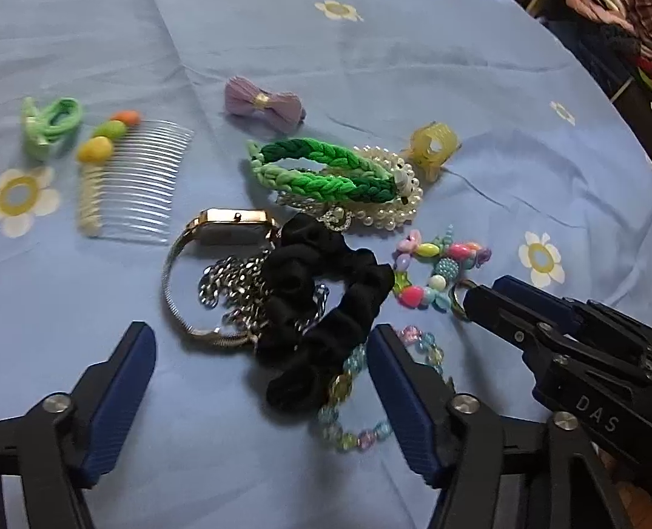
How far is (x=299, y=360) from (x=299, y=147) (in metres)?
0.109

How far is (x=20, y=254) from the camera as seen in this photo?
0.130 meters

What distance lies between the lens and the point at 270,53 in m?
0.251

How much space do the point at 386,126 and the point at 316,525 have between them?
246mm

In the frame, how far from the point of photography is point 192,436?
0.128 m

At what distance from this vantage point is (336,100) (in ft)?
0.823

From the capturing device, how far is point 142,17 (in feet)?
0.737

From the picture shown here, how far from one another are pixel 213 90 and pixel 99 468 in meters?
0.221

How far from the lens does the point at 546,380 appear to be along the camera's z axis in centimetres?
12.2

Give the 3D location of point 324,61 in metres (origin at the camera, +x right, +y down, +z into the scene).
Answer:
(0.004, -0.161, 0.269)

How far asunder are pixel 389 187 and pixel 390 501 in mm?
153

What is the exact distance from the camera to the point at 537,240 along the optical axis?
0.823 ft

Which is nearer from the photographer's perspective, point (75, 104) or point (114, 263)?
point (114, 263)

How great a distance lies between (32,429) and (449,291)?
19.9cm

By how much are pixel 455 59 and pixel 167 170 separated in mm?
351

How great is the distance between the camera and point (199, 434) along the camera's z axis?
0.425 feet

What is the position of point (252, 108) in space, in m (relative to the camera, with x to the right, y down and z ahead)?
(-0.041, -0.092, 0.204)

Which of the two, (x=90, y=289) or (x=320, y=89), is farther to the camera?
(x=320, y=89)

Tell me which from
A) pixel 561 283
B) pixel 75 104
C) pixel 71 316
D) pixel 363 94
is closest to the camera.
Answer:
pixel 71 316

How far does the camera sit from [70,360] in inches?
4.82

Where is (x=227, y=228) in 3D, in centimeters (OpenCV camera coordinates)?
(-4.4, -1.6, 16.1)

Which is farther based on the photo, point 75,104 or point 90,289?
point 75,104

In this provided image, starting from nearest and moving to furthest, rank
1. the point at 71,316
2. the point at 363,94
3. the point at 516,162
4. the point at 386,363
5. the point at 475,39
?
the point at 386,363, the point at 71,316, the point at 363,94, the point at 516,162, the point at 475,39
